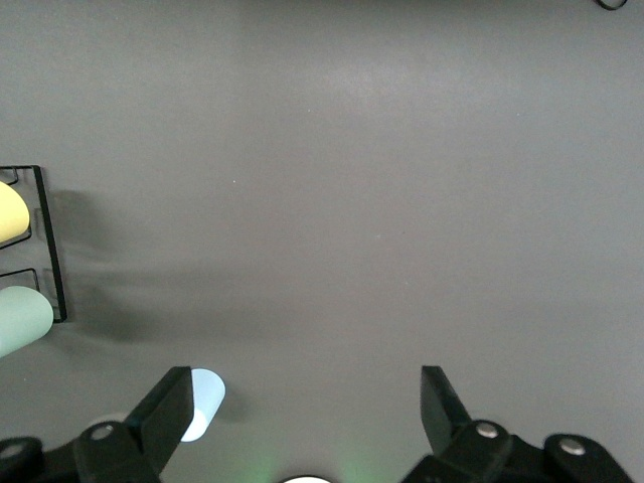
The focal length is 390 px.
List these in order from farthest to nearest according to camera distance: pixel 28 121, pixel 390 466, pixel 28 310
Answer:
pixel 390 466, pixel 28 121, pixel 28 310

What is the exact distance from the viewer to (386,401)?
0.646m

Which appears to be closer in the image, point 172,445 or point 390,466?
point 172,445

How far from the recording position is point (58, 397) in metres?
0.607

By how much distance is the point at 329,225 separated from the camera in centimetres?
57.0

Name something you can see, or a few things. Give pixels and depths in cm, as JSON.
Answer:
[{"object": "blue cup", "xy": [201, 403], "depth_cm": 55.2}]

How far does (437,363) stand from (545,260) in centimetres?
23.7

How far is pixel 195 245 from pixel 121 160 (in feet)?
0.497

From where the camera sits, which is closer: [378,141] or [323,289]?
[378,141]

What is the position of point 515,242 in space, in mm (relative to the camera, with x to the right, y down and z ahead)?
(293, -2, 595)

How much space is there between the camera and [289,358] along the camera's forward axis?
0.617 metres

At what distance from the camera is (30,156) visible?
521mm

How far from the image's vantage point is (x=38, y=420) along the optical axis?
2.011 ft

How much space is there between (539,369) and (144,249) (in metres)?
0.662

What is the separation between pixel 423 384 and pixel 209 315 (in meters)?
0.499

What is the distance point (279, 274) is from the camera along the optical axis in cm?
58.2

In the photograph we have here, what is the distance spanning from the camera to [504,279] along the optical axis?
0.608 m

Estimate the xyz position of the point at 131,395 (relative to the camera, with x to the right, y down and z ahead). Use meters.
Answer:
(-0.307, 0.243, 0.614)
